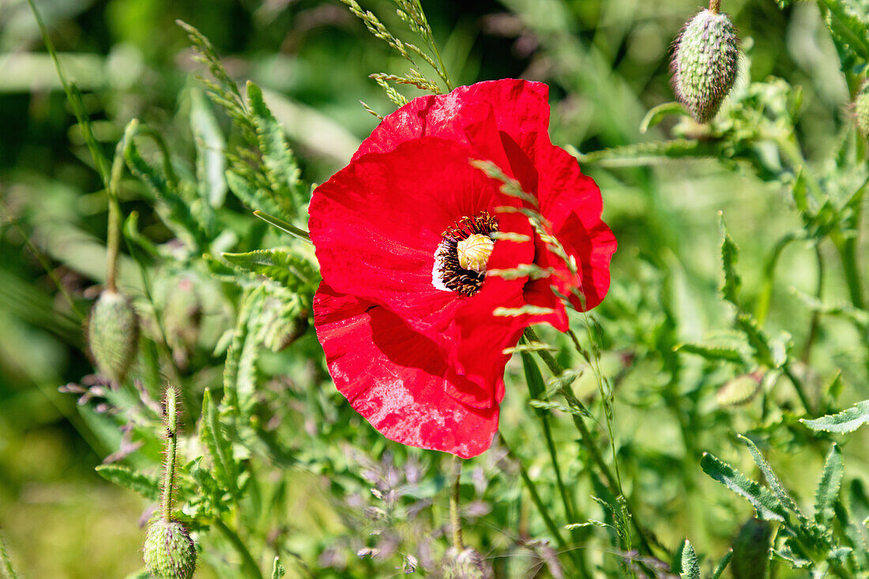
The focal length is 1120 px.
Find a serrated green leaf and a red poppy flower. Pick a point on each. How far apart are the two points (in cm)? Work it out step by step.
Serrated green leaf: pixel (244, 355), depth ≈ 24.8 cm
Red poppy flower: pixel (446, 260), depth ≈ 22.6 cm
Difference in the image plane ≈ 4.9 cm
Depth difference = 24.8 − 22.6 = 2.2 cm
Total distance = √(difference in the image plane² + depth difference²) = √(4.9² + 2.2²) = 5.4 cm
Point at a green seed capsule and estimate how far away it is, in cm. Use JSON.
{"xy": [705, 63], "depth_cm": 22.6}
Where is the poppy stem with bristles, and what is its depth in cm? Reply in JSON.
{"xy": [171, 452], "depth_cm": 20.7}
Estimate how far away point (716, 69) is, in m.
0.226
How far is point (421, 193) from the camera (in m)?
0.216
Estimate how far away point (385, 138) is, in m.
0.216
